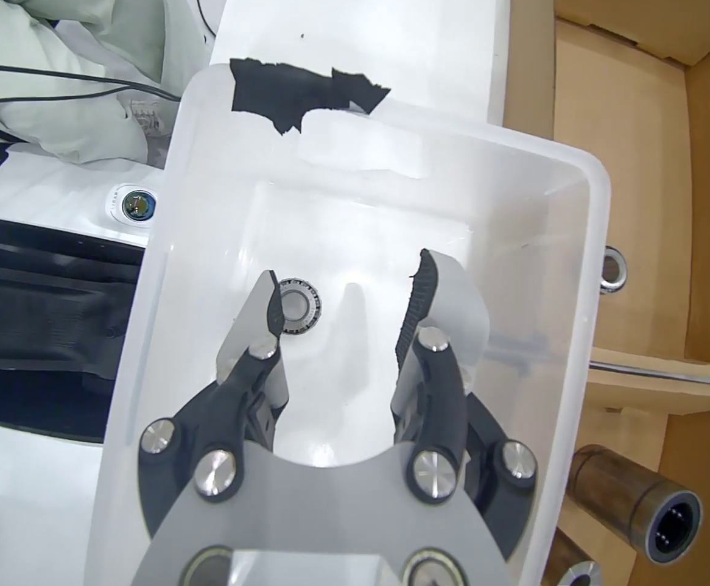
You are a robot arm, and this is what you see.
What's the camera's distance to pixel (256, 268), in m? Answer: 0.204 metres
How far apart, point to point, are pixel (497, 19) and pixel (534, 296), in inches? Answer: 9.8 inches
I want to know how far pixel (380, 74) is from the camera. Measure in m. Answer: 0.215 metres
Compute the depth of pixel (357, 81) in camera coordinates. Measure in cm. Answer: 10.9 centimetres
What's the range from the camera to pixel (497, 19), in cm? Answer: 22.6 centimetres
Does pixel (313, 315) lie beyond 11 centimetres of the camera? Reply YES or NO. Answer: YES
